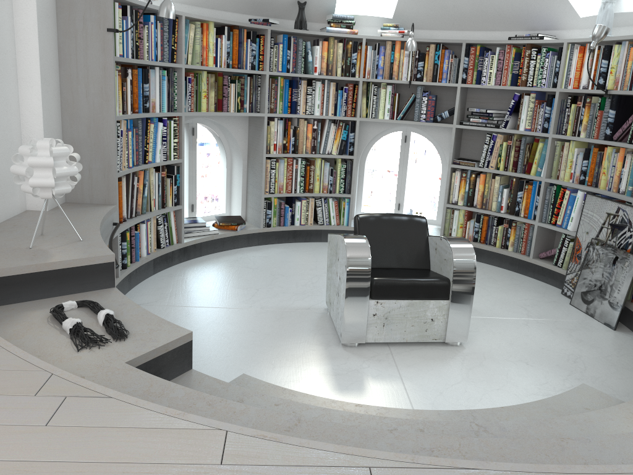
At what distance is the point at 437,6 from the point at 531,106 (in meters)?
1.29

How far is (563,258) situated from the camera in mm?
4663

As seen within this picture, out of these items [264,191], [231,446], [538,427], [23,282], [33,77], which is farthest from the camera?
[264,191]

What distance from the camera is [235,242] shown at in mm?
5225

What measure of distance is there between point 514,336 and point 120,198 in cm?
289

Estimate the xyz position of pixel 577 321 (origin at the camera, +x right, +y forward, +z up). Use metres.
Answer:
(1.90, 4.01, -0.74)

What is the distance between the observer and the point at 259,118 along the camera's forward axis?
5195mm

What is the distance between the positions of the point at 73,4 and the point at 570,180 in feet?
13.1

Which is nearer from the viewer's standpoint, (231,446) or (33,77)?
(231,446)

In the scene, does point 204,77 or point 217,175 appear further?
point 217,175

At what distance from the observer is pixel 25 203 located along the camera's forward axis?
340 cm

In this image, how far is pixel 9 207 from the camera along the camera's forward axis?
10.5ft

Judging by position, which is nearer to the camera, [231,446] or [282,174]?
[231,446]

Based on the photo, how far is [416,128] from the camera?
579 centimetres

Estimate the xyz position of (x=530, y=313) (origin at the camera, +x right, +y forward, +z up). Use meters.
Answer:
(1.60, 4.10, -0.69)

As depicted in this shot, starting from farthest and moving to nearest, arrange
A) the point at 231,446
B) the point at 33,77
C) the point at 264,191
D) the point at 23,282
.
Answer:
the point at 264,191 > the point at 33,77 > the point at 23,282 > the point at 231,446

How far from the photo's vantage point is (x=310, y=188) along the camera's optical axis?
5517 mm

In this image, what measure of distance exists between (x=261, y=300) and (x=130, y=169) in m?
1.33

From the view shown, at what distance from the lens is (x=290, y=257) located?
16.7 feet

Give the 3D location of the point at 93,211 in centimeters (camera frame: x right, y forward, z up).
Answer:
(-142, 348, 6)

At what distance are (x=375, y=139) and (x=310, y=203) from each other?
105 cm

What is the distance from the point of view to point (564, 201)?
15.2ft

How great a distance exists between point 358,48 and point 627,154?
2.53 meters
